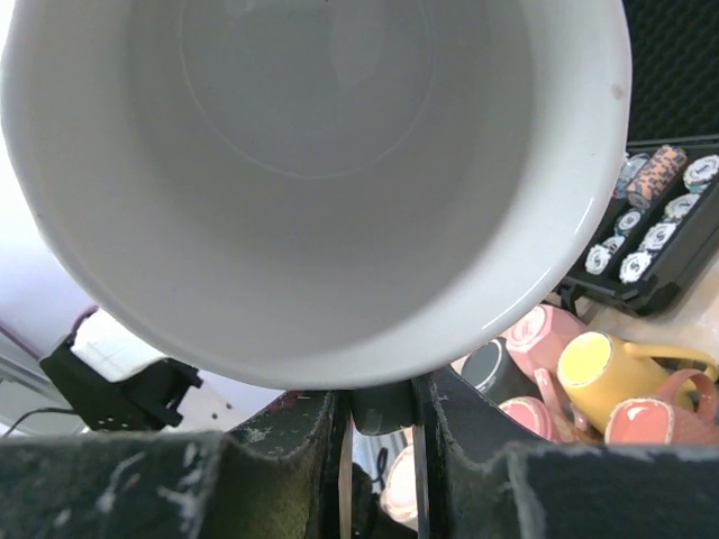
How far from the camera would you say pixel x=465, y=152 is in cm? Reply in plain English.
The depth of pixel x=465, y=152 is 12.4 centimetres.
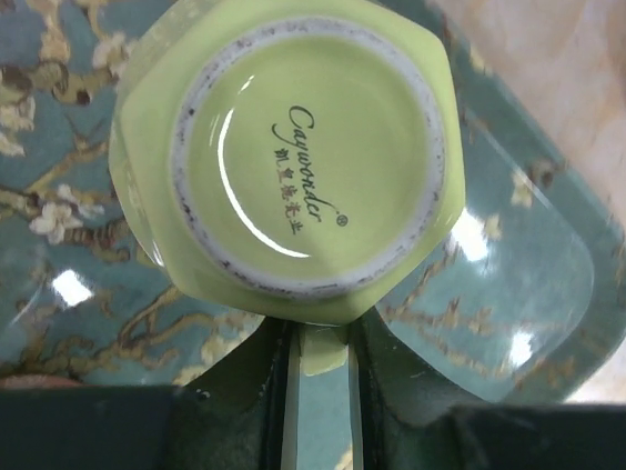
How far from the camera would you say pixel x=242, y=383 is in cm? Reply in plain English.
The depth of pixel x=242, y=383 is 8.0 centimetres.
